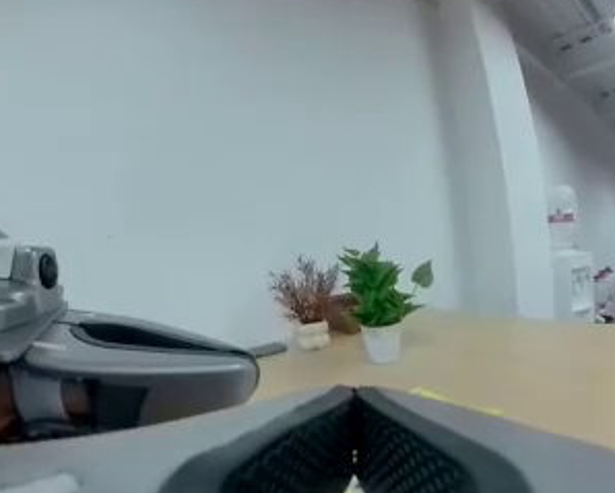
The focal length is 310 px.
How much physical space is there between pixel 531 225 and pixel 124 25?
82.04 inches

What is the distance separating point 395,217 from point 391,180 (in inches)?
6.76

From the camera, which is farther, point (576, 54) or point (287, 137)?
point (576, 54)

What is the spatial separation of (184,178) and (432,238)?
1136mm

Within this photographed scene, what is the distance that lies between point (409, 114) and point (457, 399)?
53.77 inches

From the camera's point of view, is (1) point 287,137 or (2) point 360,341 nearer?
(2) point 360,341

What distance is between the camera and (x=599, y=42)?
6.699 ft

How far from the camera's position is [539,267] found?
1.49 metres

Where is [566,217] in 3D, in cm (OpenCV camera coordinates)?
(179.5, -19.2, 171.4)

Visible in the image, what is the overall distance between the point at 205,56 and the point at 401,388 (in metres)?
1.18

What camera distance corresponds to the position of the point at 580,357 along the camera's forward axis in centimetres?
49.6

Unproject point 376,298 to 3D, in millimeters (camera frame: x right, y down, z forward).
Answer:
(164, 126, 730)

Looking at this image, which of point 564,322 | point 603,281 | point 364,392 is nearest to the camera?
point 364,392

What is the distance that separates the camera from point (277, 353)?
2.990ft

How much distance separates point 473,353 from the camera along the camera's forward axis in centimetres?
67.6

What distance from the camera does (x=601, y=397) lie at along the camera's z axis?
1.140 feet

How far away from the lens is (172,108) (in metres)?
0.95

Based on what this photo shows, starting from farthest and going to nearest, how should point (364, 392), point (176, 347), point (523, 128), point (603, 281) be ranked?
point (603, 281), point (523, 128), point (176, 347), point (364, 392)

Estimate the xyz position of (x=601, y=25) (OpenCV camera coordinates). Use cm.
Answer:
(287.4, -225.8, 184.7)

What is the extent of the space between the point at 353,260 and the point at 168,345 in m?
0.59

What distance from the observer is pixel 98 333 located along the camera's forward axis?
0.15 metres

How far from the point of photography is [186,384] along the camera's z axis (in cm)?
12.7

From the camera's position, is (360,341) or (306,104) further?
(306,104)
